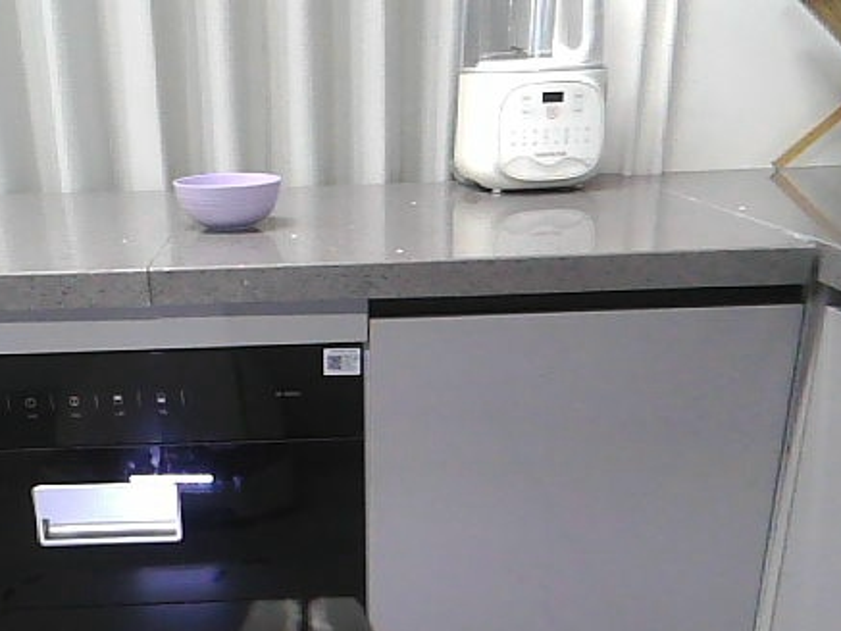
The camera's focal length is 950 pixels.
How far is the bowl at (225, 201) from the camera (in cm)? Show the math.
Physical size ≈ 11.3 cm
Edges: (179, 201), (274, 201)
Size in the image = 274 − 179 = 95 px
Distance = focal length × physical size / size in the image = 950 × 11.3 / 95 = 113.0 cm
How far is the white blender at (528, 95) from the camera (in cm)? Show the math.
Physical size ≈ 20.1 cm
Edges: (458, 95), (603, 95)
Size in the image = 603 − 458 = 145 px
Distance = focal length × physical size / size in the image = 950 × 20.1 / 145 = 131.7 cm
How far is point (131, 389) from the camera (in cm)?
102.8
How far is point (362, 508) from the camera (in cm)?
108.6
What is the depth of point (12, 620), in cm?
113.4
